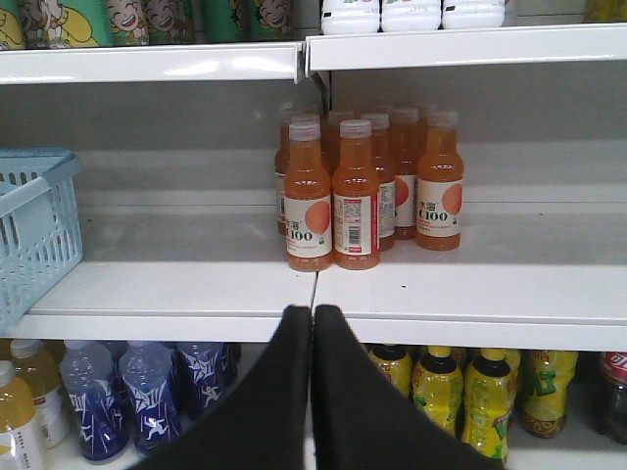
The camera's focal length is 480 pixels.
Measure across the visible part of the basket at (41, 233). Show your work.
Actual size ≈ 20.8 cm
Edges: (41, 149), (41, 296)
Size in the image = 296 - 149 = 147 px
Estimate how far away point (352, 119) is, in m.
0.676
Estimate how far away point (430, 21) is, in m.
0.514
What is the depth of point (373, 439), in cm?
6.5
